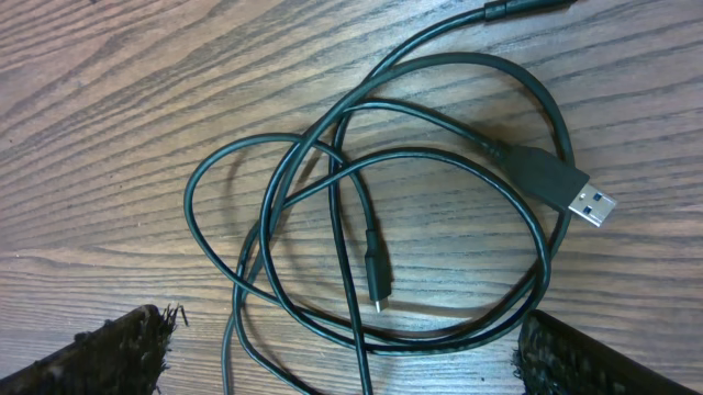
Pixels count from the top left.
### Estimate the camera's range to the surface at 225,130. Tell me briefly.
In this image, the depth of the surface at 225,130 is roughly 185 mm.

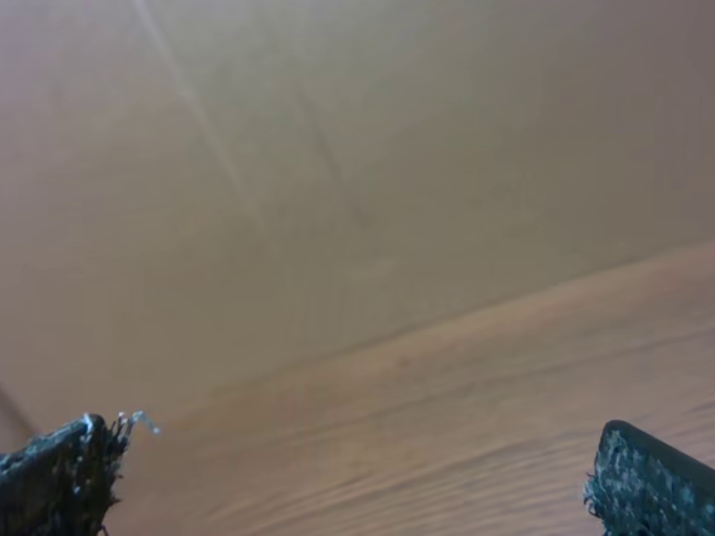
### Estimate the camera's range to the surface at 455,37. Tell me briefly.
In this image, the depth of the surface at 455,37 is roughly 538 mm.

